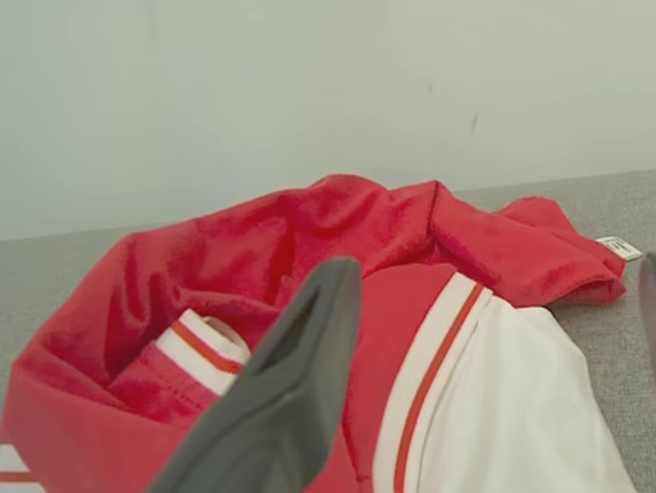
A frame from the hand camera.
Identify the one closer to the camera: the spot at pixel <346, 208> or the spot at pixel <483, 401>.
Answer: the spot at pixel <483, 401>
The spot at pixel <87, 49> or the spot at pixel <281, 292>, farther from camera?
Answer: the spot at pixel <87, 49>
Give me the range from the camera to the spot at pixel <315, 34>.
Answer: 644 millimeters
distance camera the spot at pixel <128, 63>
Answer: 723 millimeters
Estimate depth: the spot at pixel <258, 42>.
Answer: 666 millimeters
